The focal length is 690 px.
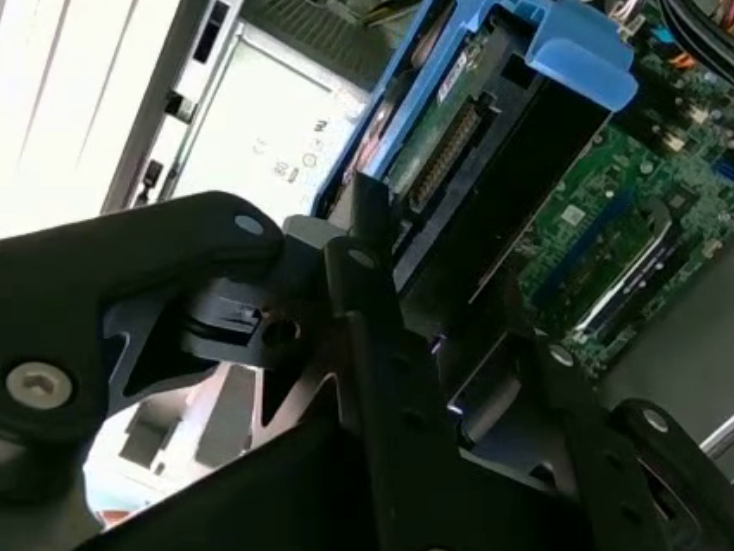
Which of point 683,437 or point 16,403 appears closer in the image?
point 16,403

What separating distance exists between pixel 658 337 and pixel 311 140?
310mm

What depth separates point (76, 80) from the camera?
0.468 m

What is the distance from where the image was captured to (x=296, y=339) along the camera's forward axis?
0.113 m

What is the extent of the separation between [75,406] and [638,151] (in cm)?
43.5

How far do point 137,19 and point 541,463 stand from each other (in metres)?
0.431

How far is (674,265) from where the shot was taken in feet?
1.551

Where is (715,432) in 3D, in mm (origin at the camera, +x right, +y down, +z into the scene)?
(186, 84, 360)

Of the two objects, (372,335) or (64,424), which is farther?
(372,335)

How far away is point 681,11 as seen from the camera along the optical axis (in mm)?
342

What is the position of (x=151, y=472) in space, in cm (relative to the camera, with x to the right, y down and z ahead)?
(-20.6, 18.8, 64.7)

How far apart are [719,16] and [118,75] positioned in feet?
1.199

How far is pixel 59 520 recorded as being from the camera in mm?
69

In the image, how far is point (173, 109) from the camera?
30.2 centimetres

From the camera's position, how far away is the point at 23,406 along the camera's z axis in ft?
0.217

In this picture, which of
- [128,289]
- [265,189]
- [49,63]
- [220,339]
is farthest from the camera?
[49,63]

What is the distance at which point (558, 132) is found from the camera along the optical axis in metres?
0.125

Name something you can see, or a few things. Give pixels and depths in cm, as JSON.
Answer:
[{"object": "disk", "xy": [486, 106], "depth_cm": 13.0}]
